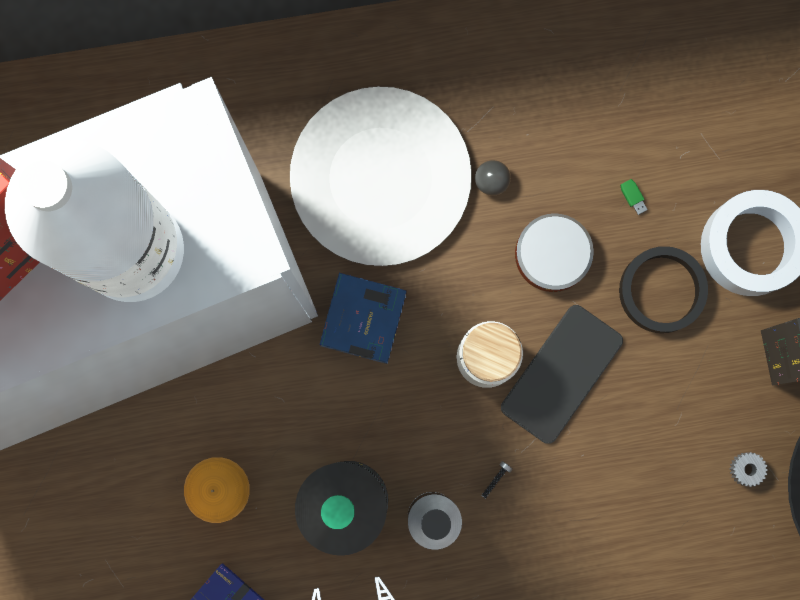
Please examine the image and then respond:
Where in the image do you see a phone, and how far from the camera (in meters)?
[562,374], 1.672 meters

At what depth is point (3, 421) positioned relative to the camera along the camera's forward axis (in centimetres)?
143.1

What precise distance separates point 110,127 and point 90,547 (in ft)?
1.935

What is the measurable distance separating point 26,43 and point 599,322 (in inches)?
27.84

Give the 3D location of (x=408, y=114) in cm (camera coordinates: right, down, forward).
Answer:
(1.0, -21.0, 169.7)

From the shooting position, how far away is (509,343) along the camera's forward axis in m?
1.576

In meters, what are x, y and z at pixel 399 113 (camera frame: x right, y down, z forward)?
(-0.001, -0.211, 1.698)

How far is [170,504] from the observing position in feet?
5.463

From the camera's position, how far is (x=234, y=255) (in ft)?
4.088

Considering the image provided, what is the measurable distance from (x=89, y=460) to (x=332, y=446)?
0.271m

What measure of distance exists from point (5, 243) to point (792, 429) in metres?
0.932

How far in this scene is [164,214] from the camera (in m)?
1.161

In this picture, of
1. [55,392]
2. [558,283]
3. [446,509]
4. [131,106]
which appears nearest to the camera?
[131,106]

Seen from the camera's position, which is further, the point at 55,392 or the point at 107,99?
the point at 107,99

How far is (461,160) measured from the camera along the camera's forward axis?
168.6 cm

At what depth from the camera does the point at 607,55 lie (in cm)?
171.6

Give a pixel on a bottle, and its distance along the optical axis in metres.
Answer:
[434,520], 1.498 metres

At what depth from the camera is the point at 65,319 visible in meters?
1.241
